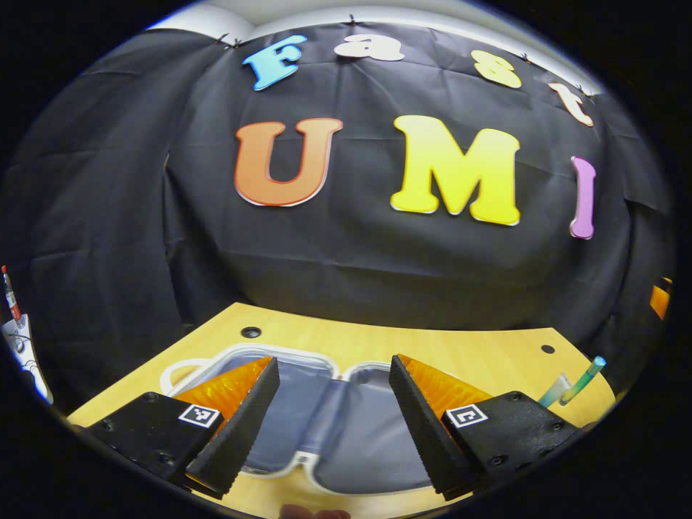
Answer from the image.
Question: Of point (x=373, y=161) and point (x=276, y=271), which is a longer way from the camera?
Answer: point (x=276, y=271)

Question: If you measured straight from point (x=290, y=321) to point (x=470, y=268) with a ruler, what would you get?
Answer: Roughly 19.0 inches in a straight line.

Question: Can you tell if point (x=290, y=321) is closer to the camera than point (x=189, y=337)?
Answer: no

Question: Depth estimate for point (x=358, y=250), please.
Answer: Point (x=358, y=250) sits about 21.9 inches away.

